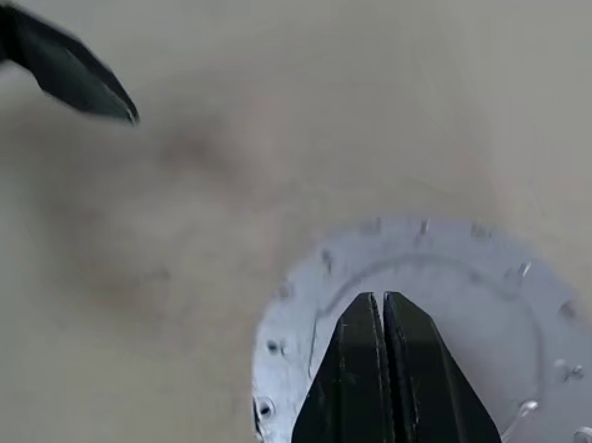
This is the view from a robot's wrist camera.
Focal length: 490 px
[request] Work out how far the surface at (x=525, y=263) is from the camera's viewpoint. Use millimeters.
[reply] 121 millimeters or so.
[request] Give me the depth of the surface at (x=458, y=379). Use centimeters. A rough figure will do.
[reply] Roughly 7 centimeters from the viewpoint.
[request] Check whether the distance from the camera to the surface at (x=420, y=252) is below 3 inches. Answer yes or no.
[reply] No.
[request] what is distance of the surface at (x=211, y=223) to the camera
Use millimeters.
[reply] Roughly 216 millimeters from the viewpoint.
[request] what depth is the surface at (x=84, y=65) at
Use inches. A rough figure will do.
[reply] 7 inches, roughly.
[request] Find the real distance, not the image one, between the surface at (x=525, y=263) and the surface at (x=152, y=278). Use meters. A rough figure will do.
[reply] Approximately 0.15 meters.
